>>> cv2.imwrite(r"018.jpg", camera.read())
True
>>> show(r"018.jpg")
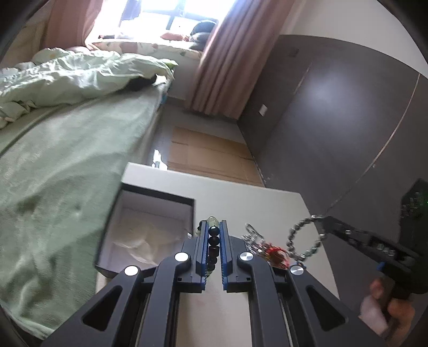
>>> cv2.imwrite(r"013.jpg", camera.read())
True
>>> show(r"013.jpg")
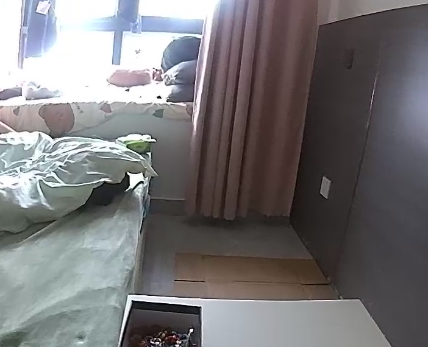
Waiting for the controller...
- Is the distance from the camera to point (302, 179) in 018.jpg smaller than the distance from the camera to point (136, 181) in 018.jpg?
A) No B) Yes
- A
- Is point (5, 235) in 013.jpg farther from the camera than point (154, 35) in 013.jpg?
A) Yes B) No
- B
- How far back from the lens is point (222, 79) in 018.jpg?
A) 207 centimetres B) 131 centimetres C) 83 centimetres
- B
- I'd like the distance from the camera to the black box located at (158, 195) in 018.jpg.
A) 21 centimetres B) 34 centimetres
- A
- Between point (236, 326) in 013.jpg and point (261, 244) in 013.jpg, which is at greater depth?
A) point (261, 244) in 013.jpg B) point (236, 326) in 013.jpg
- A
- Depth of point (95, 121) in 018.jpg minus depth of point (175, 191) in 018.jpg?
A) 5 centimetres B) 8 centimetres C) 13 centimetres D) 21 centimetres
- A
